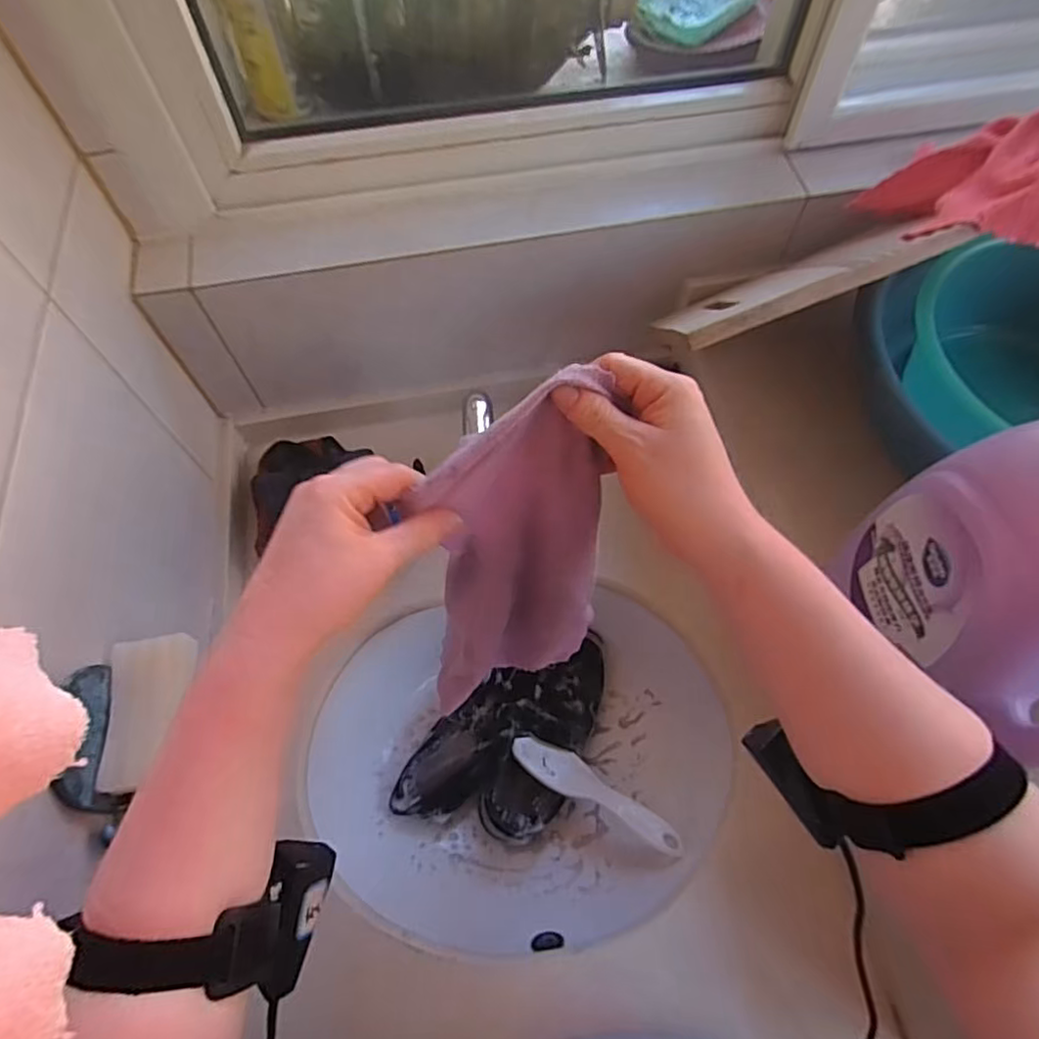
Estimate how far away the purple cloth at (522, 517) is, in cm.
43.8
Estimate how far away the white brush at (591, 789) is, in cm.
67.3
